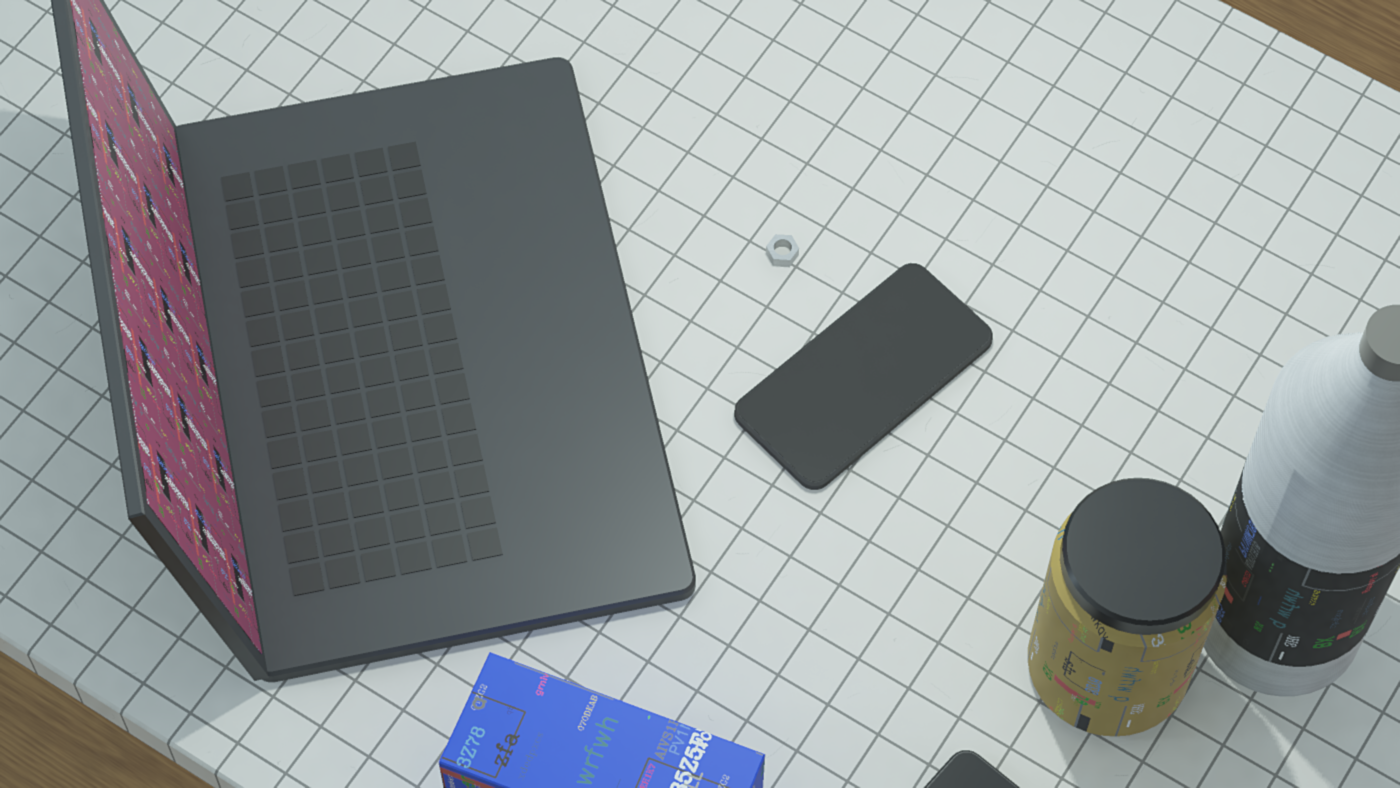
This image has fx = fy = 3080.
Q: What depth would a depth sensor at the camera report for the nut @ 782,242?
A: I'd estimate 5.7 ft.
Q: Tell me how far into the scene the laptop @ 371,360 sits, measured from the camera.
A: Maybe 5.5 ft.
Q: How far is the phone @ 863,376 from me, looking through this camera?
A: That's 5.5 ft.
